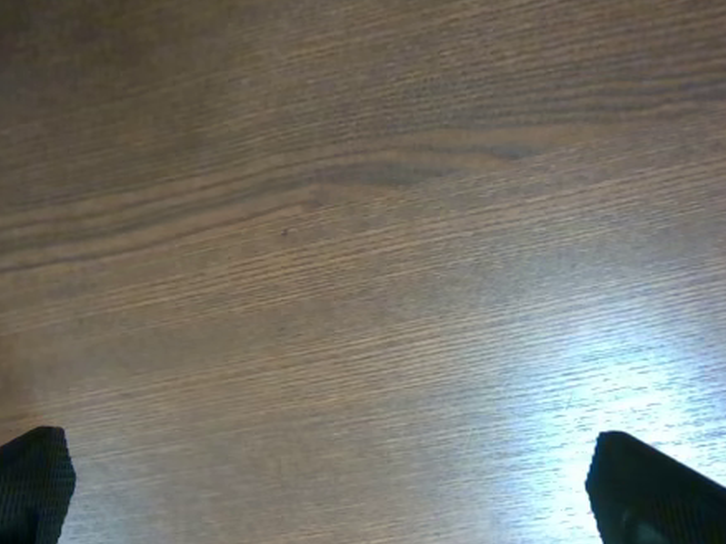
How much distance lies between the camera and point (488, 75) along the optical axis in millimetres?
241

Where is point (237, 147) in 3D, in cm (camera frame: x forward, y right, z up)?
(24.6, -5.9, 5.8)

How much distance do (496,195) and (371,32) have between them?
0.093m

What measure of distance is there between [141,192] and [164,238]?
2.4 cm

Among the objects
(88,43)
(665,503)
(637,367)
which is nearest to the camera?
(665,503)

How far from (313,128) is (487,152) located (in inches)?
3.15

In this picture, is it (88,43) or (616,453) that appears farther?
(88,43)

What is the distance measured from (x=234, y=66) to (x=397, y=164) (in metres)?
0.087

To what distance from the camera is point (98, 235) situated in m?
0.252

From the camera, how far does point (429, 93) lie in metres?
0.242

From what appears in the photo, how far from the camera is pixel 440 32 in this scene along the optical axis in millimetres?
238

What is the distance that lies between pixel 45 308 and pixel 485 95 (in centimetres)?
23.5

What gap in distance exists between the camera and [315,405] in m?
0.268

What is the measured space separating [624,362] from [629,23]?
15.4 centimetres

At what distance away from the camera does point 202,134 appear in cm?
24.5

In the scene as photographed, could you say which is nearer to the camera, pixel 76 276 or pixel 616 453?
pixel 616 453

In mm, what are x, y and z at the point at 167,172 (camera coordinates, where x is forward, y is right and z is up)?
(247, -92, 47)

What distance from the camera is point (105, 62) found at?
238 mm

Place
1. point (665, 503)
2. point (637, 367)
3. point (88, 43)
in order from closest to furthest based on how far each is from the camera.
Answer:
1. point (665, 503)
2. point (88, 43)
3. point (637, 367)

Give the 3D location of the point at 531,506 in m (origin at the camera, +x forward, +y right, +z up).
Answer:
(0.277, 0.084, -0.118)

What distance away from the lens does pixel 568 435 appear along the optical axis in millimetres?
271

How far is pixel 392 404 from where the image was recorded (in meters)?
0.268

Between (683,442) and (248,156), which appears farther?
(683,442)
